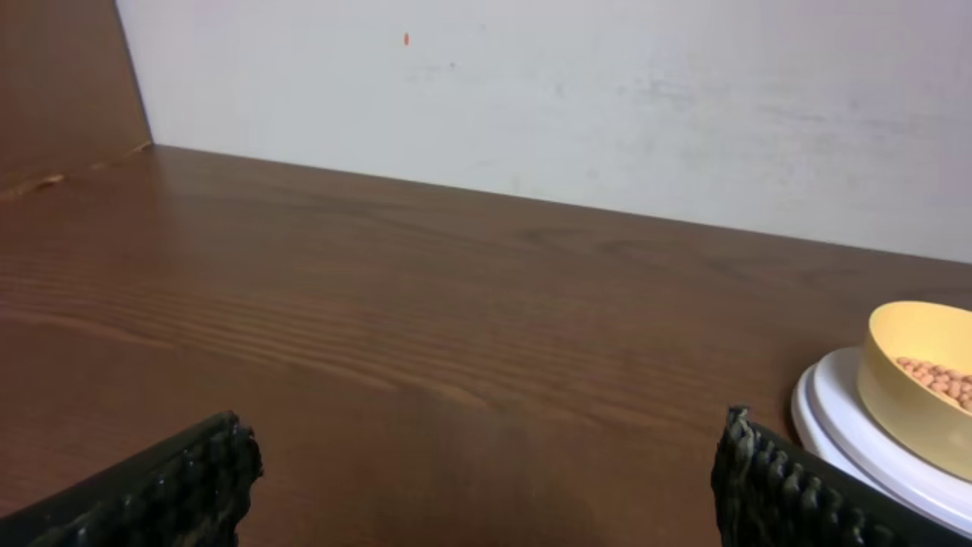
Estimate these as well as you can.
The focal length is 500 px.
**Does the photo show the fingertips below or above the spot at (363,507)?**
above

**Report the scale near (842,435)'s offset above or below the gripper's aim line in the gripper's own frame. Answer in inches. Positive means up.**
-5.2

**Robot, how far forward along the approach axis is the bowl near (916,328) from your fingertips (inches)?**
7.7

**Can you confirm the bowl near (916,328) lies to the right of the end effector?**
yes

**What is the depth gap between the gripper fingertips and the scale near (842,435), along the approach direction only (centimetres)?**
13.9

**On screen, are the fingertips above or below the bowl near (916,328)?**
below

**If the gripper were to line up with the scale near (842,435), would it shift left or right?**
right

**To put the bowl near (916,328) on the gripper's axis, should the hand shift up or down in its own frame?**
down

